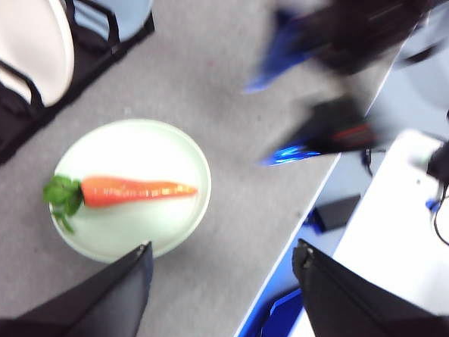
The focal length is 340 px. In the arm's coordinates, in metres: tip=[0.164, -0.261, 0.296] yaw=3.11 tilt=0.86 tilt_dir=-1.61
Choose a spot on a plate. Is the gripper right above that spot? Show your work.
Plate: pixel (133, 149)
Where the gripper would land: (222, 330)
Gap right in the picture ~ -0.124 m
Gap up in the picture ~ 0.230 m
Picture right, in the arm's axes = (cos(yaw), sin(yaw)) = (cos(3.11), sin(3.11)) = (-1.000, 0.032)
Picture up, in the arm's axes = (-sin(yaw), cos(yaw)) = (-0.032, -1.000)
Move = gap right * picture right + gap up * picture up = -0.124 * (-1.000, 0.032) + 0.230 * (-0.032, -1.000) = (0.117, -0.234) m
Goal = tip + move = (0.164, -0.261) + (0.117, -0.234) = (0.281, -0.495) m
Length of the move = sqrt(0.117**2 + (-0.234)**2) = 0.262 m
Lined up (within 0.02 m)? 0.262 >= 0.02, so no
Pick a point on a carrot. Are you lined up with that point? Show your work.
Carrot: pixel (98, 191)
Where the gripper would land: (222, 330)
Gap right in the picture ~ -0.148 m
Gap up in the picture ~ 0.149 m
Picture right, in the arm's axes = (cos(yaw), sin(yaw)) = (cos(3.11), sin(3.11)) = (-1.000, 0.032)
Picture up, in the arm's axes = (-sin(yaw), cos(yaw)) = (-0.032, -1.000)
Move = gap right * picture right + gap up * picture up = -0.148 * (-1.000, 0.032) + 0.149 * (-0.032, -1.000) = (0.143, -0.154) m
Goal = tip + move = (0.164, -0.261) + (0.143, -0.154) = (0.307, -0.415) m
Length of the move = sqrt(0.143**2 + (-0.154)**2) = 0.210 m
Lined up (within 0.02 m)? 0.210 >= 0.02, so no
